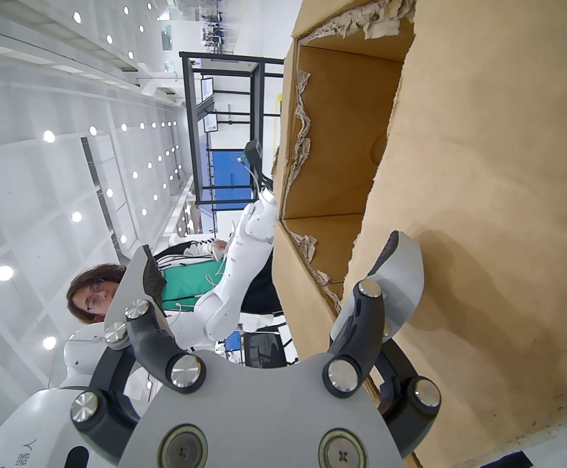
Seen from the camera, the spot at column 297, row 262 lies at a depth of 10.3 inches.
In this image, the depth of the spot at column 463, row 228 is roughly 3.1 inches.
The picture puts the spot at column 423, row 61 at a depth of 3.4 inches.
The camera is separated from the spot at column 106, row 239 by 156.5 inches.
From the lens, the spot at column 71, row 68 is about 113.8 inches away.
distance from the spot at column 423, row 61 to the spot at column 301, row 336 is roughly 10.6 inches
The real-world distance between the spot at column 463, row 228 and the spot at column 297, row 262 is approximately 7.6 inches.
